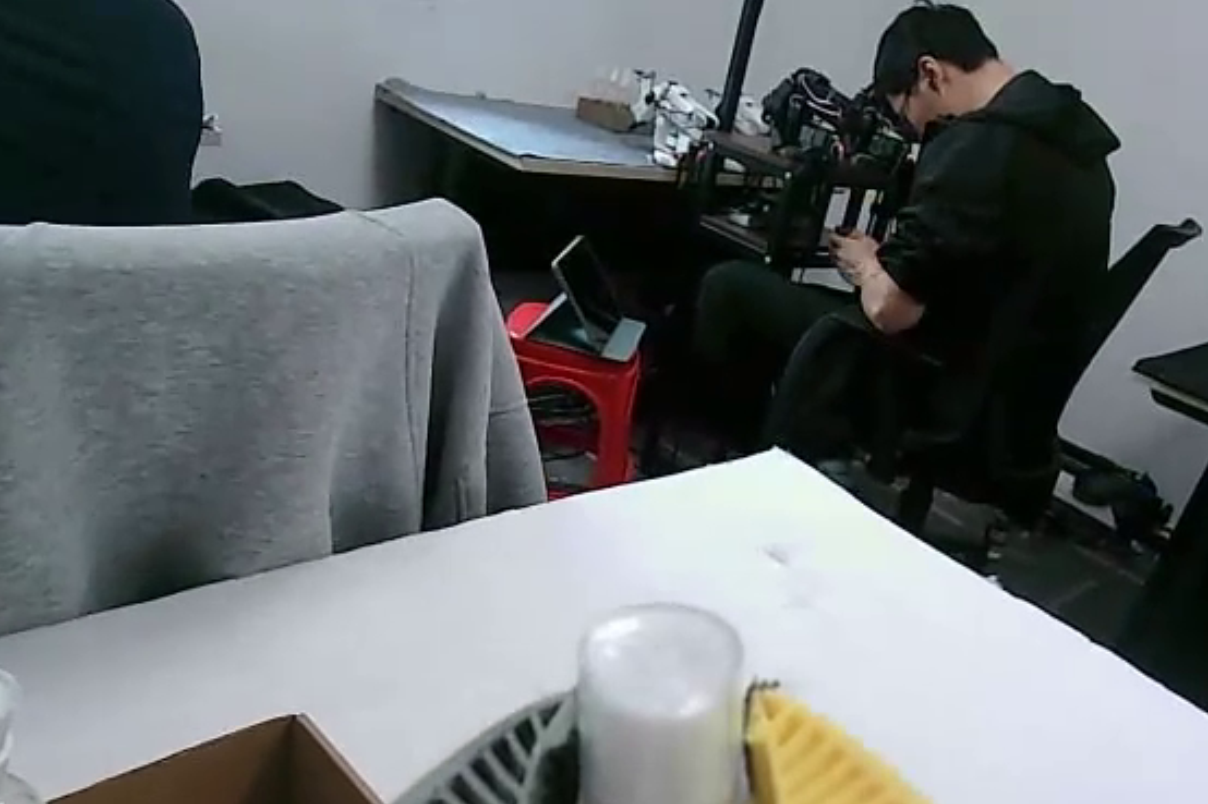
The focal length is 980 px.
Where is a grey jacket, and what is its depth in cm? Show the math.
Location: (236, 399)
Endpoints: (193, 226), (270, 566)
Size in the image = √((270 - 193)² + (566 - 226)²) = 349 px
Physical size ≈ 19.5 cm
Depth = focal length × physical size / size in the image = 980 × 19.5 / 349 = 54.8 cm
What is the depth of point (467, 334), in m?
0.64
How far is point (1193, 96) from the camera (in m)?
2.11
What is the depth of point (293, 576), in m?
0.58
